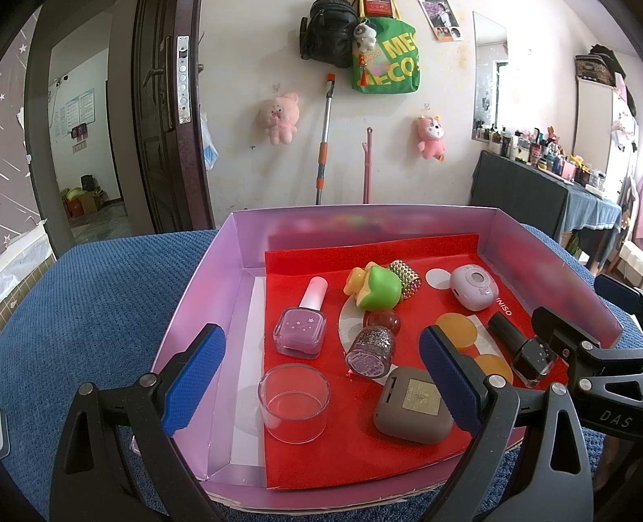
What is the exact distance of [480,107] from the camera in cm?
106.2

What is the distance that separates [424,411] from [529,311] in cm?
17.8

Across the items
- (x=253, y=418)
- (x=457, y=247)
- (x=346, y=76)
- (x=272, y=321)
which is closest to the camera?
(x=253, y=418)

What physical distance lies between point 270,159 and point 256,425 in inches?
46.89

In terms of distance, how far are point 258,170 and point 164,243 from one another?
3.108ft

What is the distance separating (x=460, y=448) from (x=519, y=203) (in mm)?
1320

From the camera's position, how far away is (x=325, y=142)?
3.352ft

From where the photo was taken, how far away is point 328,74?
934 mm

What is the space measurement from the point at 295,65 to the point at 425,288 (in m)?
1.156

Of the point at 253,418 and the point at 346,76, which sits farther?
the point at 346,76

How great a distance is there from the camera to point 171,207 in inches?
28.41

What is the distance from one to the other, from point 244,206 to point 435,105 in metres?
1.158

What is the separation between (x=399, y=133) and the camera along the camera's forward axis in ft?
3.685

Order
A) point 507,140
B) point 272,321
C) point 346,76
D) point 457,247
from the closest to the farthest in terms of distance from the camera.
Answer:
point 272,321
point 457,247
point 346,76
point 507,140

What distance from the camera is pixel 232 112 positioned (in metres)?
0.991

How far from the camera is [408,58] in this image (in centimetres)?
78.6

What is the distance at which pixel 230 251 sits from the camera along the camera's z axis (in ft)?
0.740

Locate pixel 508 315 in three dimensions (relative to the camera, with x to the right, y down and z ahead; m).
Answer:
(0.184, 0.055, 0.195)

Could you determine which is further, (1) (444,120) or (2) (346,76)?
(1) (444,120)

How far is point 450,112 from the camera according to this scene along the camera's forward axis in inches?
42.32

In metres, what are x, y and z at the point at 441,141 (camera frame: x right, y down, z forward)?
(0.615, -0.608, 1.087)

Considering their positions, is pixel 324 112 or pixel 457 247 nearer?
pixel 457 247

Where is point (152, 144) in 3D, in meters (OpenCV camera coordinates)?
(-0.598, -0.408, 0.674)
